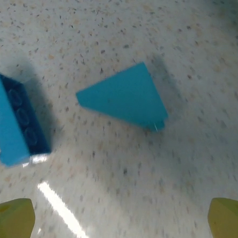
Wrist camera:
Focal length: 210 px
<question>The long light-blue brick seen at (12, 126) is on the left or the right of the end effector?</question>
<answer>left</answer>
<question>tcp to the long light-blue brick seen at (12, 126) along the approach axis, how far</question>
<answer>5.6 centimetres</answer>
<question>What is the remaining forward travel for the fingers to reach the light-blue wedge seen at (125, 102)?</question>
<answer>5.6 centimetres</answer>
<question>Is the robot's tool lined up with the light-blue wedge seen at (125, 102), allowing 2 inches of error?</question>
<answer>yes</answer>
